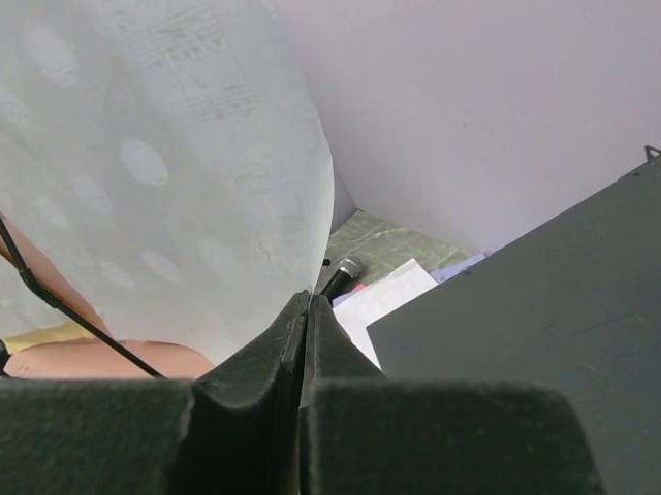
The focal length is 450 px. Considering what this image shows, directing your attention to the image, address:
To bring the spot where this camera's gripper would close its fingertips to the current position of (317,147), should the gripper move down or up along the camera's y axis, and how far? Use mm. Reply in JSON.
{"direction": "up", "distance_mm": 48}

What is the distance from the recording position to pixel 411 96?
68.8 cm

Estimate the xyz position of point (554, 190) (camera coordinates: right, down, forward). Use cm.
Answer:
(29.0, -7.4, 58.0)

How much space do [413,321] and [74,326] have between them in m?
0.261

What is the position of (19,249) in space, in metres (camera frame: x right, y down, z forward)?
(-0.172, 0.001, 0.244)

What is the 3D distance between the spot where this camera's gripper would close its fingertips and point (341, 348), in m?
0.056

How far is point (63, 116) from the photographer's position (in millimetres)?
162

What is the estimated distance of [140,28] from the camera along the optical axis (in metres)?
0.125

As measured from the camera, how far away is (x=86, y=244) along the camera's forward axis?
0.218m

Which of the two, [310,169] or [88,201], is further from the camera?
[88,201]

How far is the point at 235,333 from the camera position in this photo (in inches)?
8.50

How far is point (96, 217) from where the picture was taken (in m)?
0.199

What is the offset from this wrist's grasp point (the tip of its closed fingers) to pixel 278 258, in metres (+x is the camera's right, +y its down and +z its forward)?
(-0.012, -0.014, 0.016)

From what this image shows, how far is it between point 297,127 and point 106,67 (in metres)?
0.065

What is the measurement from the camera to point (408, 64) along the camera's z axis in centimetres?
64.4

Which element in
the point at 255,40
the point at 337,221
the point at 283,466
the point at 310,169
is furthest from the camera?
the point at 337,221

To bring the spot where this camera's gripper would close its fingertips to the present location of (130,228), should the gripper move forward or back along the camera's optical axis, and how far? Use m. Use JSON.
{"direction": "forward", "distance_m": 0.046}

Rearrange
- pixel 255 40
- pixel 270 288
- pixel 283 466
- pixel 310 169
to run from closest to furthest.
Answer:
pixel 283 466 → pixel 255 40 → pixel 310 169 → pixel 270 288

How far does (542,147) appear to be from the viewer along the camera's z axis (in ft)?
1.797

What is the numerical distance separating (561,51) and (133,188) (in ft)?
1.467

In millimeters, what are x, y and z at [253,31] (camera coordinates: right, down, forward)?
(-20, -57, 117)

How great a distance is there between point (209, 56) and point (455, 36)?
19.76 inches

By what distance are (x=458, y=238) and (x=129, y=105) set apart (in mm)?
776

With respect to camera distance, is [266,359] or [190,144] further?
[190,144]

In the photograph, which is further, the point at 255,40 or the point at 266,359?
the point at 255,40

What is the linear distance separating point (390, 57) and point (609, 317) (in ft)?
1.663

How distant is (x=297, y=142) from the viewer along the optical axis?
0.447 feet
